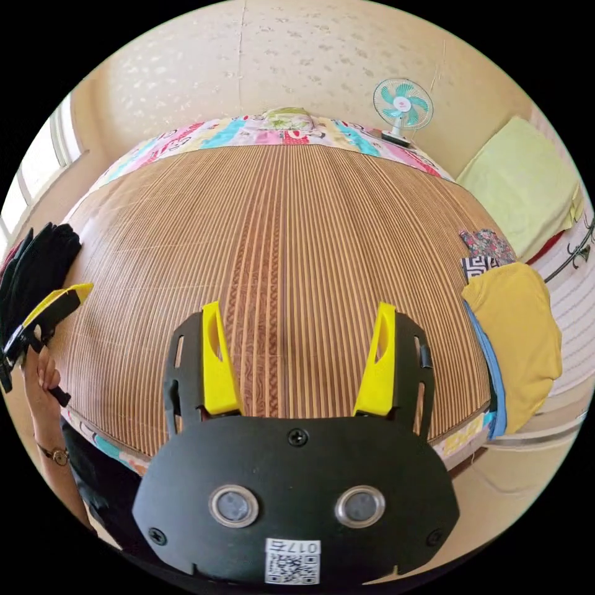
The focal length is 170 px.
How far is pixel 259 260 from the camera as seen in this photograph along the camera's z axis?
0.23m

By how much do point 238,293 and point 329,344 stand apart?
122mm

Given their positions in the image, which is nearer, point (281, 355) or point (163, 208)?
point (281, 355)

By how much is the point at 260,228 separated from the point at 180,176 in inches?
14.15

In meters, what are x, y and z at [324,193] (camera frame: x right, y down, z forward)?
(0.060, -0.225, 0.313)

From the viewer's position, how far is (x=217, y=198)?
0.29 m

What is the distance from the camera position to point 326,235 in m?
0.26

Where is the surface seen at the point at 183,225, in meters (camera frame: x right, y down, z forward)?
(-0.197, -0.137, 0.251)

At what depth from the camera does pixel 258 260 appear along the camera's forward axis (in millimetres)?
226

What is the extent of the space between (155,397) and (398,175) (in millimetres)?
755

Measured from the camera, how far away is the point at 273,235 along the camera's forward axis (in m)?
0.25

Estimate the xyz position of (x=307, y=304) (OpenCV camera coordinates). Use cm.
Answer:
(1.5, 0.1, 20.4)

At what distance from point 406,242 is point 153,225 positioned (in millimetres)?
483

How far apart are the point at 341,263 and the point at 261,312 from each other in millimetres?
129

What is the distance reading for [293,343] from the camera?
18.2 cm

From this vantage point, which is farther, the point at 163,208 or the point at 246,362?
the point at 163,208

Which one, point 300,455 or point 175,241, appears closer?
point 300,455

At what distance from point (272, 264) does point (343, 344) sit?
133mm

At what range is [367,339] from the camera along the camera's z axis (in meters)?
0.19

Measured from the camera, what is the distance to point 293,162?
1.243 feet

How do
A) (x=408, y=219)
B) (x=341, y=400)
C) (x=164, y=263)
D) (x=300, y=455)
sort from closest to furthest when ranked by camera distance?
(x=300, y=455)
(x=341, y=400)
(x=164, y=263)
(x=408, y=219)

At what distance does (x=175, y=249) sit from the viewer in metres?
0.23

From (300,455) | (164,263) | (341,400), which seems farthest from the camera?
(164,263)
